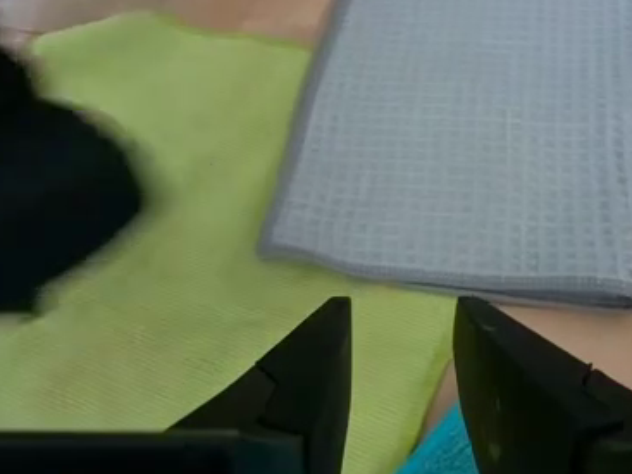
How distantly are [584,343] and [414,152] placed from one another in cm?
11.9

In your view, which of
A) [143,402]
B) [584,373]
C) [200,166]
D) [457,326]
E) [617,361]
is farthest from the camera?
[200,166]

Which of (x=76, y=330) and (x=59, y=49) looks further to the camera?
(x=59, y=49)

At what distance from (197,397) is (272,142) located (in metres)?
0.133

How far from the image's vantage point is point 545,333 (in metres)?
0.229

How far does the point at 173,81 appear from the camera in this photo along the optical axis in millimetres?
328

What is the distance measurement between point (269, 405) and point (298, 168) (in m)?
0.229

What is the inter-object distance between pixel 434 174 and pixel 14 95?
0.178 m

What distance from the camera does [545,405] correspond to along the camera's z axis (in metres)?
0.065

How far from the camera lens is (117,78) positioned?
33.7 cm

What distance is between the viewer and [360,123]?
29.1 centimetres

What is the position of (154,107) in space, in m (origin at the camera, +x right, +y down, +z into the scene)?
(-0.091, -0.073, 0.322)

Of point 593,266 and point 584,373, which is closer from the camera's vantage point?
point 584,373

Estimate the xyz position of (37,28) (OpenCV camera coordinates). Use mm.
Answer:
(-180, -135, 370)

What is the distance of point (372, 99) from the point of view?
29.6cm

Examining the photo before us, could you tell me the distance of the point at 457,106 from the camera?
28.4cm

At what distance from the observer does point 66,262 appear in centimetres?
14.1

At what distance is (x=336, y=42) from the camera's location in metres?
0.318

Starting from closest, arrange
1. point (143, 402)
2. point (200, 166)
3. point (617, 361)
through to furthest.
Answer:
point (617, 361) → point (143, 402) → point (200, 166)

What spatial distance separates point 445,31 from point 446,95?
44 millimetres

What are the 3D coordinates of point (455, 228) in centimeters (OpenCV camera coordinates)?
(6.5, -0.4, 25.6)

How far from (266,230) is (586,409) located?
0.222m

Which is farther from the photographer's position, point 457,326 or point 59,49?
point 59,49
